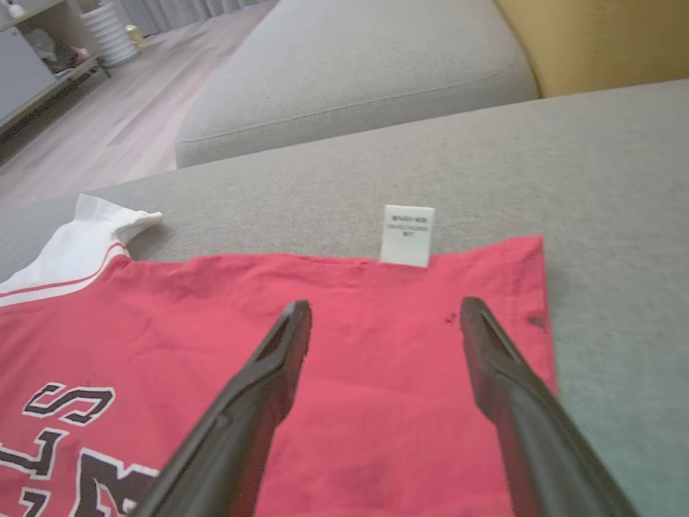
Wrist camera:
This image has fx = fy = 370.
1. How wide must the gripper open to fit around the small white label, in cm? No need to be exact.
Roughly 3 cm.
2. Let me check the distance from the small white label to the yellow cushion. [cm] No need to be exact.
roughly 38 cm
